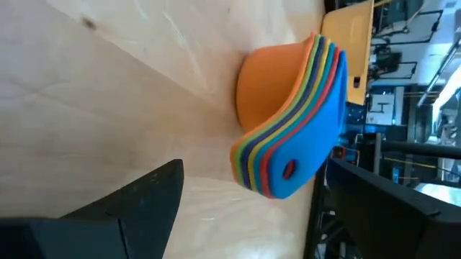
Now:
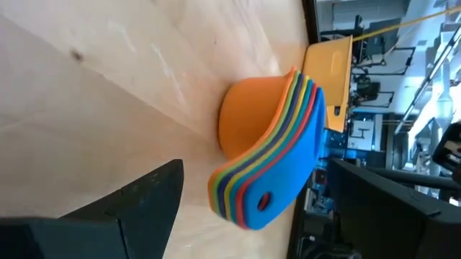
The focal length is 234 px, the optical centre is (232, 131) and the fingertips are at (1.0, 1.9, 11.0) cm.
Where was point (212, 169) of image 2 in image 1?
[232, 141]
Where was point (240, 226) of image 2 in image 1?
[266, 195]
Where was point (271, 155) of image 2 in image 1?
[294, 122]
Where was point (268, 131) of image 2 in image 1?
[290, 98]
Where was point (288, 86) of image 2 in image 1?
[309, 50]
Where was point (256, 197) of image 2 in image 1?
[280, 165]
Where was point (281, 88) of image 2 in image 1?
[300, 54]
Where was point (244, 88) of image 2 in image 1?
[261, 56]
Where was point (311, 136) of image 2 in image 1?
[335, 102]
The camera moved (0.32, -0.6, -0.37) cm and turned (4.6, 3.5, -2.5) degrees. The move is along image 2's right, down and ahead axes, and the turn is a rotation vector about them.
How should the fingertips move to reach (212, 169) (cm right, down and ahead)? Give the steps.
Match in image 1: (232, 141)
Lens distortion: small
Corrected for the turn = (232, 141) rotated by (-4.6, -3.5, 2.5) degrees = (217, 160)
Disparity in y = 160 - 169 = -9 px, too small to triangulate
Depth by eye ≈ 18.6 cm
Right of the camera = (x - centre x) × depth / focal length = (212 - 232) × 18.6 / 234 = -1.6 cm
Down from the camera = (y - centre y) × depth / focal length = (169 - 131) × 18.6 / 234 = 3.0 cm
From the fingertips = (right, down, depth) - fingertips = (-1.6, 3.0, 18.6) - (1.0, 1.9, 11.0) = (-2.6, 1.1, 7.6) cm
Between the fingers? no
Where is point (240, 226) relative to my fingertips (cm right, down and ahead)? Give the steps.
Match in image 1: (266, 195)
Lens distortion: small
Corrected for the turn = (266, 195) rotated by (-4.6, -3.5, 2.5) degrees = (249, 216)
Disparity in y = 216 - 226 = -10 px
Pixels from centre = 216 - 131 = 85 px
Depth = (focal length × move down - pixels from centre × move ahead) / disparity = (234 × (-0.6) - 85 × (-0.37)) / (-10) = (-140.4 - (-31.45)) / (-10) = -108.95 / (-10) = 10.9 cm
Right of the camera = (x - centre x) × depth / focal length = (240 - 232) × 10.9 / 234 = 0.4 cm
Down from the camera = (y - centre y) × depth / focal length = (226 - 131) × 10.9 / 234 = 4.4 cm
From the fingertips = (right, down, depth) - fingertips = (0.4, 4.4, 10.9) - (1.0, 1.9, 11.0) = (-0.6, 2.5, -0.1) cm
Between the fingers? no
